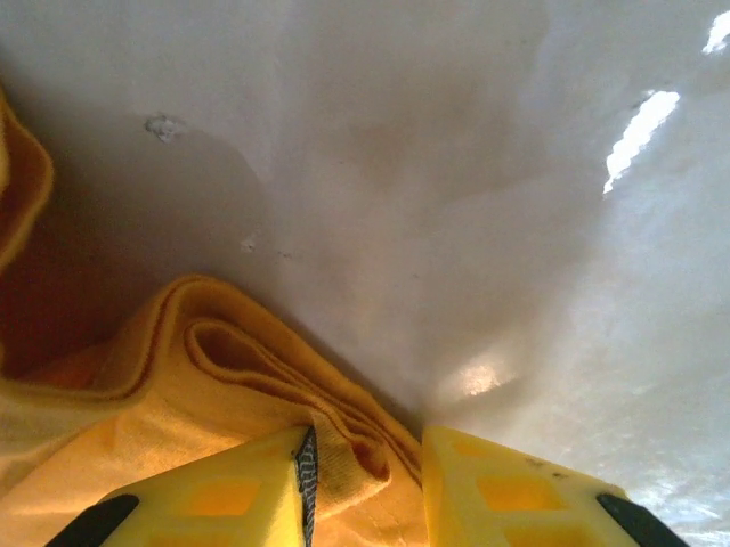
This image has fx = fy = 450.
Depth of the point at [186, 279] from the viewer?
78 millimeters
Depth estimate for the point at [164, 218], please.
76 millimeters
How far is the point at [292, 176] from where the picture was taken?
68 millimeters
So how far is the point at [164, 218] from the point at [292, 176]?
25 millimeters
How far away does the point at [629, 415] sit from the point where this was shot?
86 millimeters
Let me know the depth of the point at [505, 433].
95 millimeters
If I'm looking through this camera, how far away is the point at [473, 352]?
83 millimeters
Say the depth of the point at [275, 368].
87 millimeters
